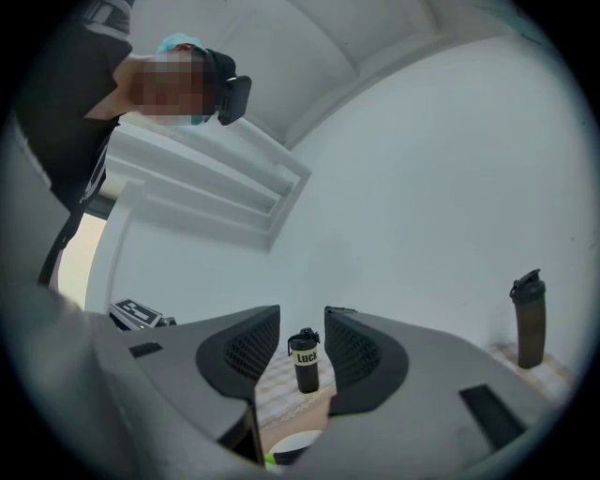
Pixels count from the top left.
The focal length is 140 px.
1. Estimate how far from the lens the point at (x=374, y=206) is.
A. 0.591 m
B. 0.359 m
A. 0.591 m
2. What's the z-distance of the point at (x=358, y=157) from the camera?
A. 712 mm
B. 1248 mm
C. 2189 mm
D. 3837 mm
A. 712 mm
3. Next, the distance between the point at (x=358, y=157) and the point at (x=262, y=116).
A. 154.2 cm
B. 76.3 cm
A. 154.2 cm
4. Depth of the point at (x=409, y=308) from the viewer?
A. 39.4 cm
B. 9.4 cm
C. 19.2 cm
A. 39.4 cm
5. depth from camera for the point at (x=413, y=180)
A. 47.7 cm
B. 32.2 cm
A. 47.7 cm
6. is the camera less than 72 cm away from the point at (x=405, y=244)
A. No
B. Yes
B. Yes
